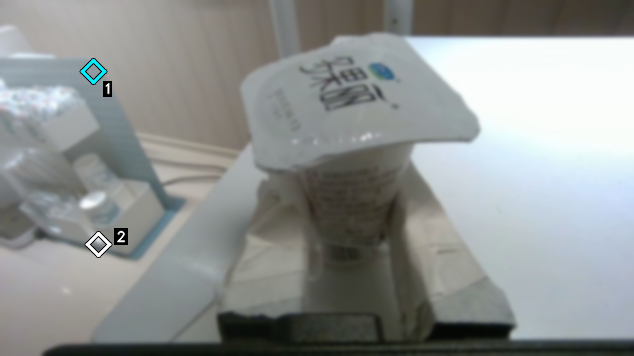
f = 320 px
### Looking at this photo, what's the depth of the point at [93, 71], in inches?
23.5 in

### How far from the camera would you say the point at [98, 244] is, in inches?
29.3 in

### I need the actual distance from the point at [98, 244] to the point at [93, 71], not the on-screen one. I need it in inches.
15.5 in

